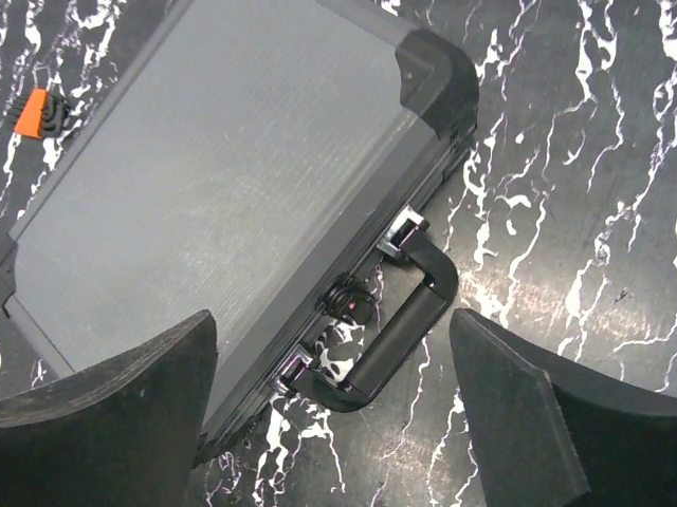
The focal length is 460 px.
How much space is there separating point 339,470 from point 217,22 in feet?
1.072

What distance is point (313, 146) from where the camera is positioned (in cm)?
27.0

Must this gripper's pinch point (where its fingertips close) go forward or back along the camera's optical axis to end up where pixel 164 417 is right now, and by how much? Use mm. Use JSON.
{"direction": "back", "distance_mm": 48}

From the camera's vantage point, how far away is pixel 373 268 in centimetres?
33.6

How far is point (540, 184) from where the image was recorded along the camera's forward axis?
0.331 metres

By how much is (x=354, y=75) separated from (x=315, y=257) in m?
0.110

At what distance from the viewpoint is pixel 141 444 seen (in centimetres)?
9.0

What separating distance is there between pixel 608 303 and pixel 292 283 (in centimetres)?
21.4

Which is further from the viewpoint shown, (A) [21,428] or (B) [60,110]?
(B) [60,110]

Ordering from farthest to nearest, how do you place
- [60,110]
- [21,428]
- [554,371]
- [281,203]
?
[60,110] → [281,203] → [554,371] → [21,428]

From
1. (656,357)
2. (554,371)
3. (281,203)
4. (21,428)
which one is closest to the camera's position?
(21,428)

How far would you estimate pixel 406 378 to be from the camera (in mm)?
334

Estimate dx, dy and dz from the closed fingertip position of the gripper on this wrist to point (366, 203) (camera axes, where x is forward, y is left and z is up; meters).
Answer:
(0.112, -0.017, 0.049)

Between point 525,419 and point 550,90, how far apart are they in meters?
0.319

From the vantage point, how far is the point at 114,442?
79mm

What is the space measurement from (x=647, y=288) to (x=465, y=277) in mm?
118

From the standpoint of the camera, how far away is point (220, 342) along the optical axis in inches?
10.44

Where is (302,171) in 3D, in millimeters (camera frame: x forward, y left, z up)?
(270, 21, 48)

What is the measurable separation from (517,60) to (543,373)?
0.328 meters

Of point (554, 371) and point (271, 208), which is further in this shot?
point (271, 208)

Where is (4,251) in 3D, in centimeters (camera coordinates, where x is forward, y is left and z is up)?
(32.3, 23.6, 0.1)

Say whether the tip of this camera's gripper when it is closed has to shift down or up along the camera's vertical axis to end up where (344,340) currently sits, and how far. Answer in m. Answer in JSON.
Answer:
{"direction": "down", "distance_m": 0.046}

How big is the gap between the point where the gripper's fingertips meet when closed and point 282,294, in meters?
0.117

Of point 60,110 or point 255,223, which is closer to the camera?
point 255,223

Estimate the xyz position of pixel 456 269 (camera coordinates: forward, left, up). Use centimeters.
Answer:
(32.3, -8.3, -1.2)

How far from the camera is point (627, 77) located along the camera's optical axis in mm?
326

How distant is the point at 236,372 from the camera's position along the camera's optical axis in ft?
0.868
